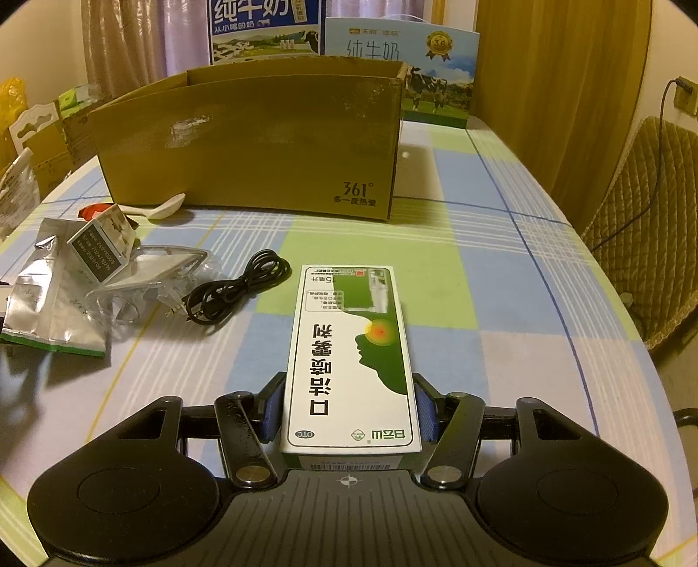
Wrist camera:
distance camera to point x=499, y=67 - 53.0 cm.
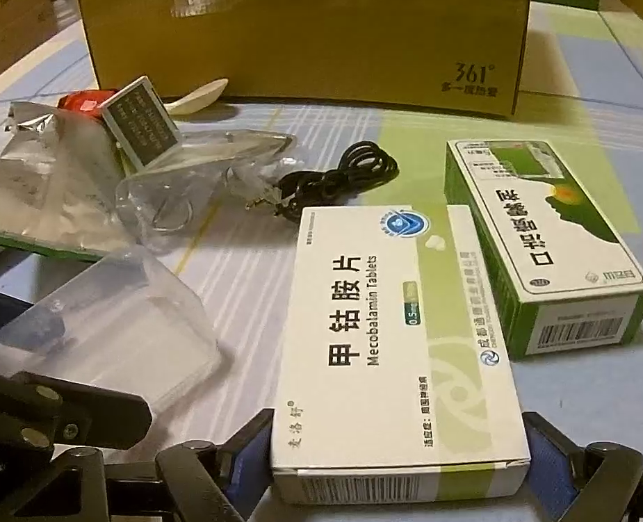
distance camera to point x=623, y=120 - 33.1 cm.
